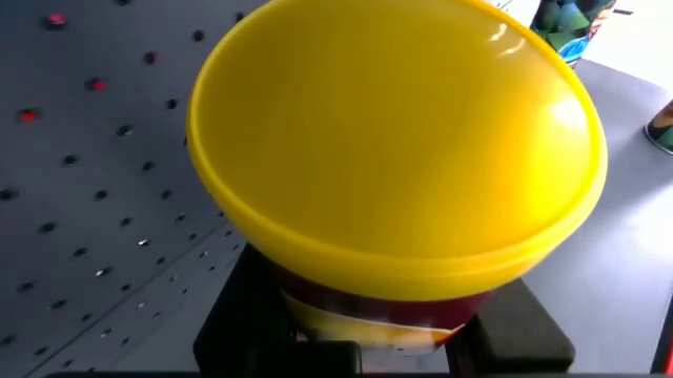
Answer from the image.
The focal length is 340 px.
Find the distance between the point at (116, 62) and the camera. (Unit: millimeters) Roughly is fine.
165 millimeters, roughly.

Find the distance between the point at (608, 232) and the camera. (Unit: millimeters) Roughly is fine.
300 millimeters, roughly.

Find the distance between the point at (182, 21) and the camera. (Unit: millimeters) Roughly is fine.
178 millimeters, roughly.

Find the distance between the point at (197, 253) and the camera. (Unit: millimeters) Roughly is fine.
265 millimeters, roughly.

